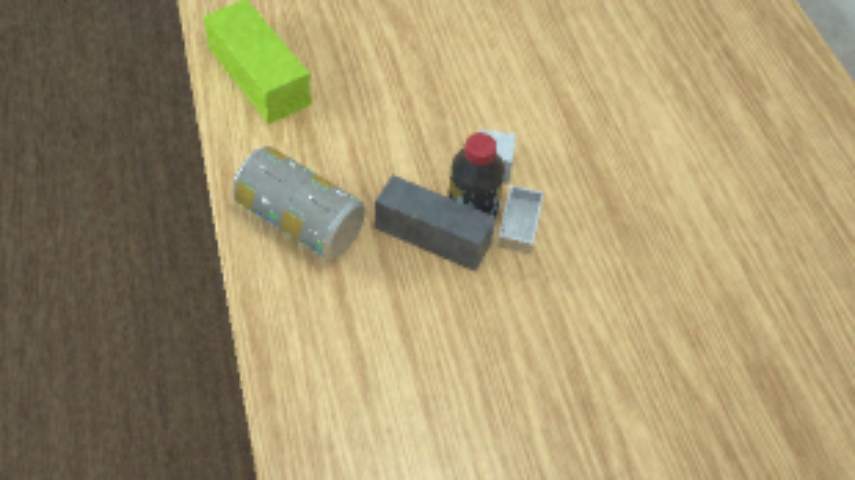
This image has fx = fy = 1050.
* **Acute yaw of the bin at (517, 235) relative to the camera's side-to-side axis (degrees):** 77 deg
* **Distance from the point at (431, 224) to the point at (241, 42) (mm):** 314 mm
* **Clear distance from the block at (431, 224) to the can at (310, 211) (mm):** 10 mm
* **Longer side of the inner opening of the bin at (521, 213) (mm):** 62 mm
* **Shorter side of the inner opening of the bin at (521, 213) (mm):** 30 mm
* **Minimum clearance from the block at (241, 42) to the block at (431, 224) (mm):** 160 mm
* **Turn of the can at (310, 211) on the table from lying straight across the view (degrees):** 35 deg
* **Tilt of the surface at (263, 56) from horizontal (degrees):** 0 deg
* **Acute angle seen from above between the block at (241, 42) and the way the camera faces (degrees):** 39 deg
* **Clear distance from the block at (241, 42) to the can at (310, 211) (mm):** 70 mm
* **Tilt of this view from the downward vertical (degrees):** 35 deg
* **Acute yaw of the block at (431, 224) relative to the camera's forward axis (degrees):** 68 deg
